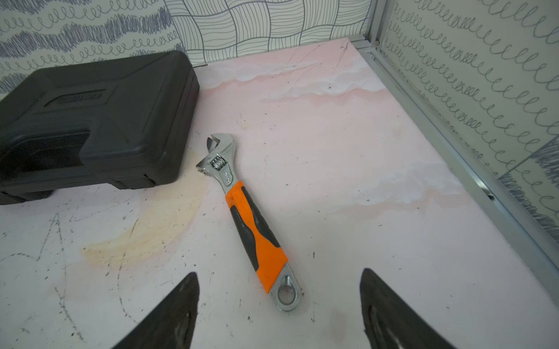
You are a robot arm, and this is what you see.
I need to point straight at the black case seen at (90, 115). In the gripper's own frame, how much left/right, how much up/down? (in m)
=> The gripper should go 0.204 m to the left and 0.043 m up.
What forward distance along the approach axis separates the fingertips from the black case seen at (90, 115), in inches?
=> Something like 5.9 in.
